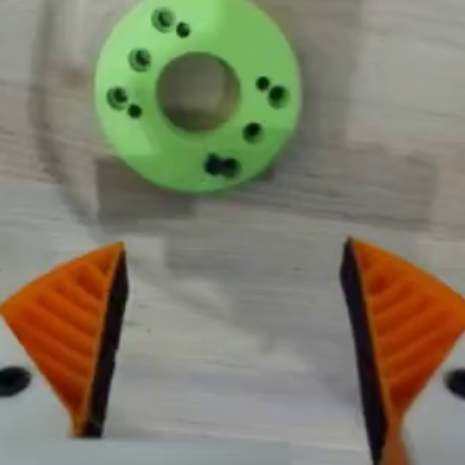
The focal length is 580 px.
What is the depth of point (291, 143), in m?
0.277
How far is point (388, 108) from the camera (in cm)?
27.2
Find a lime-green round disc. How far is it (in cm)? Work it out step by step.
Pixel: (191, 19)
Edge pixels: (96, 88), (300, 88)
Size in pixels = 300 - 96 = 204 px
True size ≈ 8.7 cm
Distance from the camera = focal length × true size / size in pixels = 580 × 8.7 / 204 = 24.7 cm
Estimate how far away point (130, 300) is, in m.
0.308
